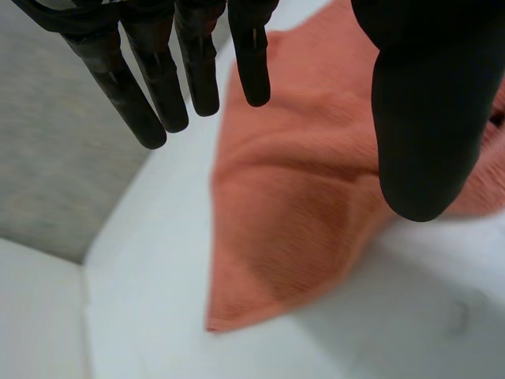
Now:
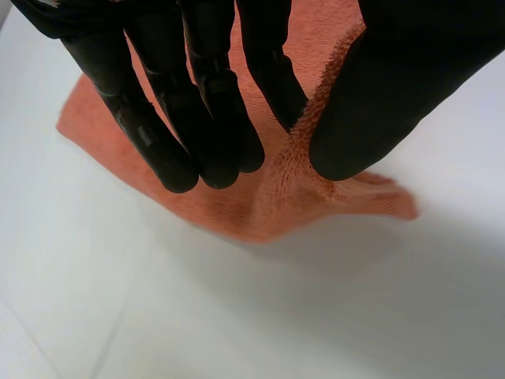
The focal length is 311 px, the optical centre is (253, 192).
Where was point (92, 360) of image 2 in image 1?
out of view
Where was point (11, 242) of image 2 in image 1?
[154, 294]
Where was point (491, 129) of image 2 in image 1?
out of view
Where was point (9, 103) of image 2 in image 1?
[177, 157]
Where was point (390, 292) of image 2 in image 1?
out of view
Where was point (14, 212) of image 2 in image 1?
[163, 261]
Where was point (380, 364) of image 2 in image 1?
out of view
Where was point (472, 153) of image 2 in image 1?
out of view
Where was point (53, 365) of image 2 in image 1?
out of view
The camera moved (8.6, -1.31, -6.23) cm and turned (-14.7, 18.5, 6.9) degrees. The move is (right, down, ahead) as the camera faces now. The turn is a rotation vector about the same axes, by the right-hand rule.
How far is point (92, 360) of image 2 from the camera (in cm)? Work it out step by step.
Same point in image 1: out of view, so can't triangulate
Depth by eye ~ 25.5 cm
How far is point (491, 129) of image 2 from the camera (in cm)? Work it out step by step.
Same point in image 1: out of view, so can't triangulate
Depth by eye ~ 15.2 cm
